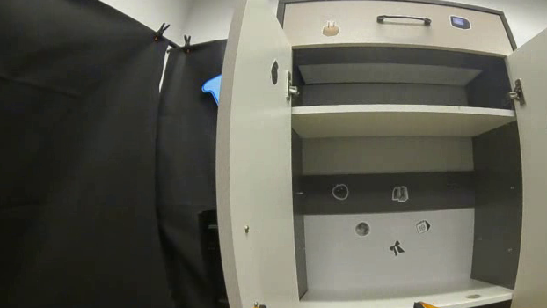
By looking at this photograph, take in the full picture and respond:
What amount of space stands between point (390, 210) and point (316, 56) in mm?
456

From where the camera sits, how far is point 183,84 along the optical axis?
1.051 m

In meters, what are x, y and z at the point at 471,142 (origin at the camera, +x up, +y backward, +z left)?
(0.052, -0.613, -0.518)

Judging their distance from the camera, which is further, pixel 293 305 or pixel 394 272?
pixel 394 272

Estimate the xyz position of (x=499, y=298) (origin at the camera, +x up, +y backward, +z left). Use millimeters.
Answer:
(-313, -339, -418)

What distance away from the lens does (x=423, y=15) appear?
45.1cm

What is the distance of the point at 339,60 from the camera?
0.553 metres

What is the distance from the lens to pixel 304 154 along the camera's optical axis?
720 millimetres

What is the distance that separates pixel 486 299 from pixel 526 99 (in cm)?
44.6

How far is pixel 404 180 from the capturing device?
65.0 centimetres

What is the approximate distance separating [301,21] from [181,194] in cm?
73.7

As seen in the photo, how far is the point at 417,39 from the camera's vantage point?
1.455 ft

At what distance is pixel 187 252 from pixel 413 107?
2.879 feet

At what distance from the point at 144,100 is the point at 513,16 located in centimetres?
192.0

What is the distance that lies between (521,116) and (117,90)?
1.093 meters

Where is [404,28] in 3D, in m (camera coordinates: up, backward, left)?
(0.286, -0.453, -0.230)

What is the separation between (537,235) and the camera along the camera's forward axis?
0.290 meters

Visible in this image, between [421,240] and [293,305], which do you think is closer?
[293,305]

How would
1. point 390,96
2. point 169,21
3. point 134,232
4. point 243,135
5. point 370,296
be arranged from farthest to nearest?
point 169,21, point 134,232, point 390,96, point 370,296, point 243,135

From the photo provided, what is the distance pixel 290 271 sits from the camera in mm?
426

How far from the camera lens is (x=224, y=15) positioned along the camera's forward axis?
1511 millimetres

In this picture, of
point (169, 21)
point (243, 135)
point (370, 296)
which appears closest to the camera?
point (243, 135)

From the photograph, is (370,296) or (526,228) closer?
(526,228)
